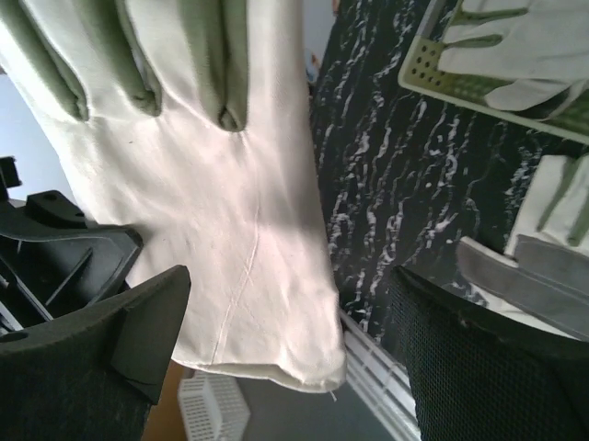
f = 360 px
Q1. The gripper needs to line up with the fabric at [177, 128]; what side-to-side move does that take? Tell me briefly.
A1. Probably 0.052 m to the left.

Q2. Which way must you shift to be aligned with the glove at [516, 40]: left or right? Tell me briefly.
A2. Right, no doubt.

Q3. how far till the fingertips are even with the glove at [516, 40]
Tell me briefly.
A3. Around 0.318 m forward.

